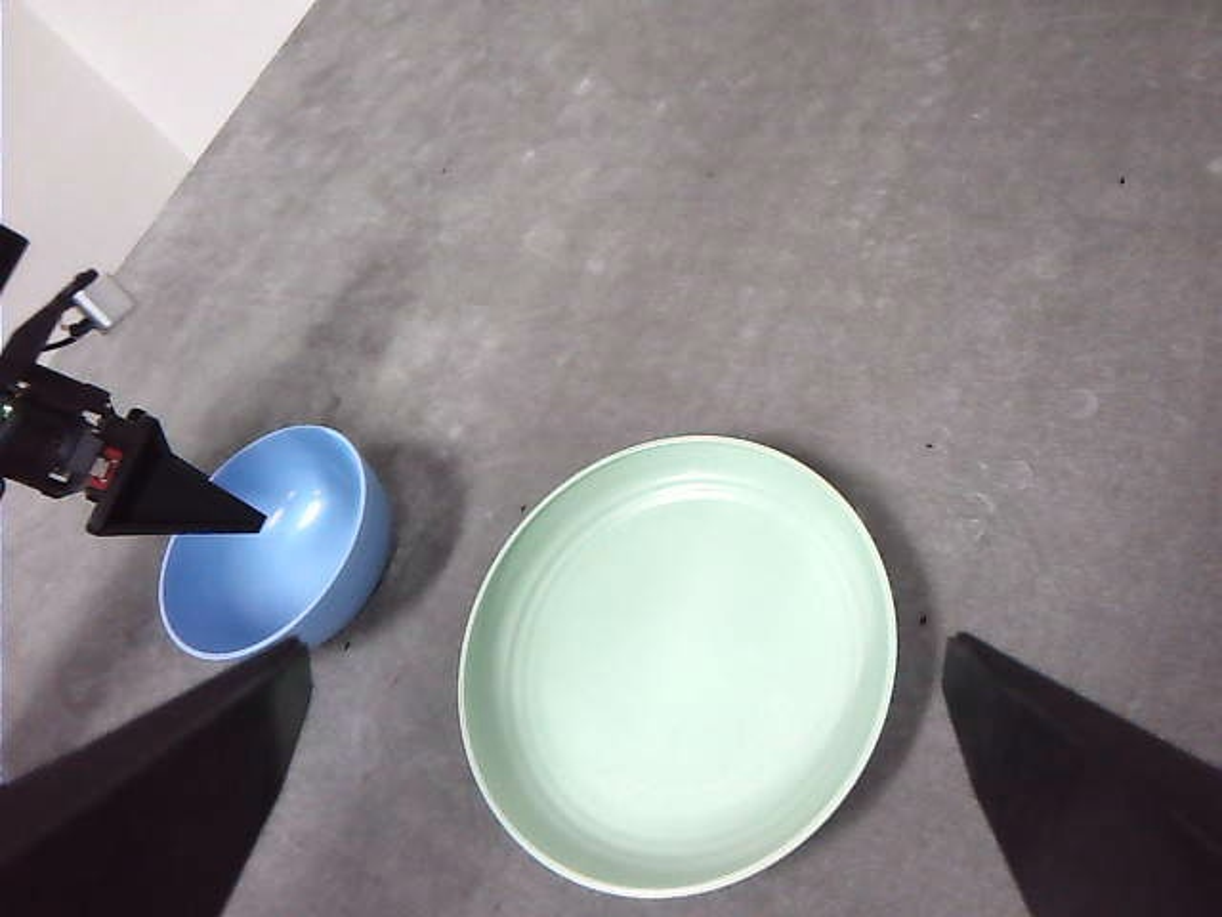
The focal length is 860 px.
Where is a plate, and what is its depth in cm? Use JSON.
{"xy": [678, 660], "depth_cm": 38.4}
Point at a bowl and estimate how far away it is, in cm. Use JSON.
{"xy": [277, 541], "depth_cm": 50.7}
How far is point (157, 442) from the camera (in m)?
0.428
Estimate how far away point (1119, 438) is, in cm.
35.8
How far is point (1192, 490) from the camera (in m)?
0.338
